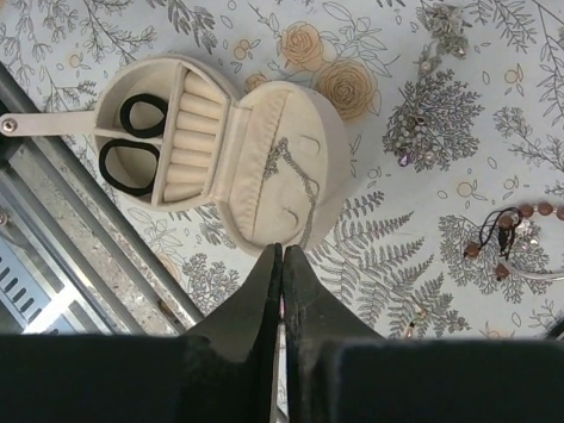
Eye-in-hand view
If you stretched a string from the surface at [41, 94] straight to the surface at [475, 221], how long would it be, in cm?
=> 32.8 cm.
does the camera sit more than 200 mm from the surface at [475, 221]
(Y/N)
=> Y.
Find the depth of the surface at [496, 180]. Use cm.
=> 28.3 cm.
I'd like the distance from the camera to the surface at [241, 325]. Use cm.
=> 8.2 cm.
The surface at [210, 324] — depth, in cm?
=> 8.4 cm.
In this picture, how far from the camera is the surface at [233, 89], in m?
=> 0.300 m.
